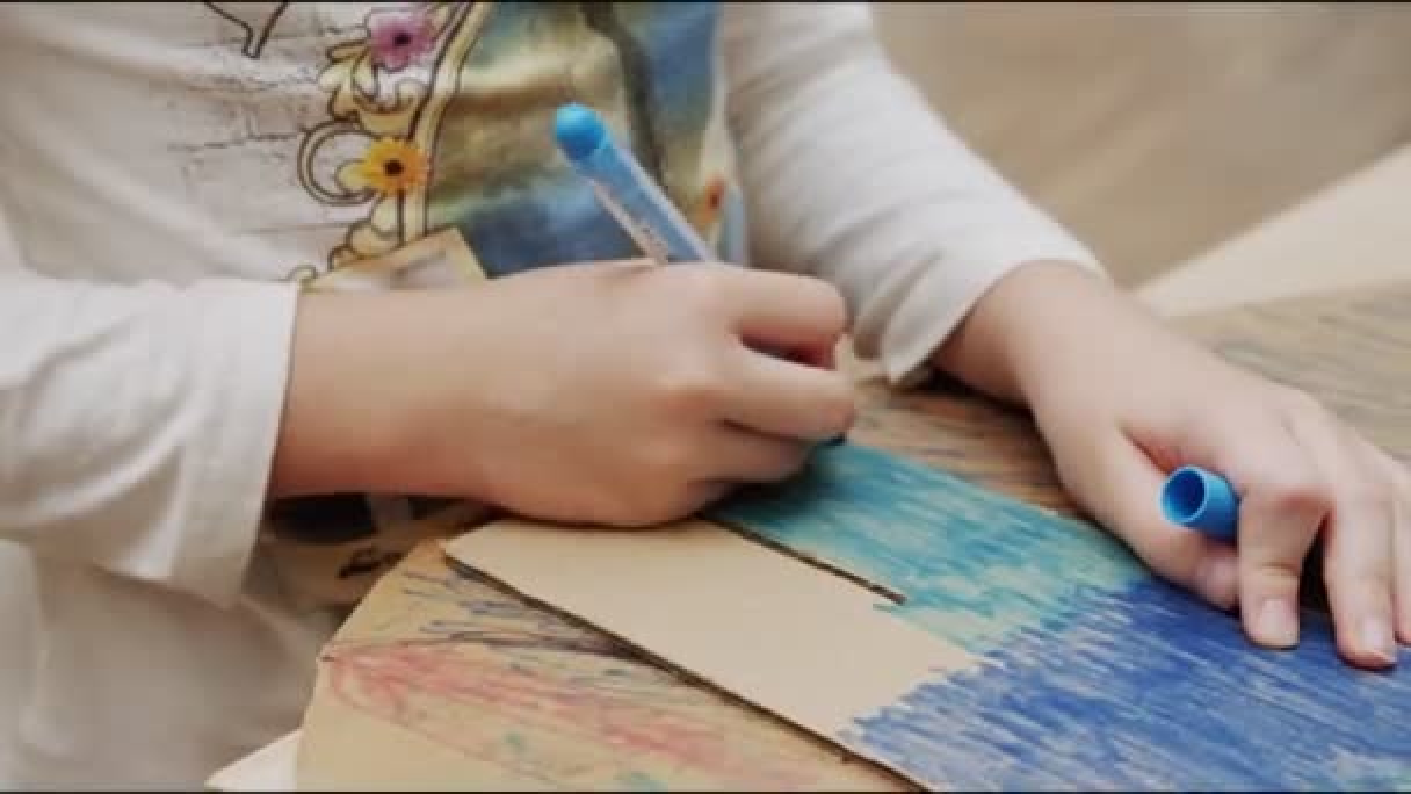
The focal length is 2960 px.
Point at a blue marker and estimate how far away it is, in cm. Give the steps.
Position in the image: (630, 191)
Edges: (560, 107), (843, 439)
Apparent size = √((843 - 560)² + (439 - 107)²) = 436 px
True size ≈ 11.0 cm
Distance from the camera = focal length · true size / apparent size = 2960 · 11.0 / 436 = 74.7 cm
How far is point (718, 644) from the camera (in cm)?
67.9
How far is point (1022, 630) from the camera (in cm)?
69.5
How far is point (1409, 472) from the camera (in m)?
0.768
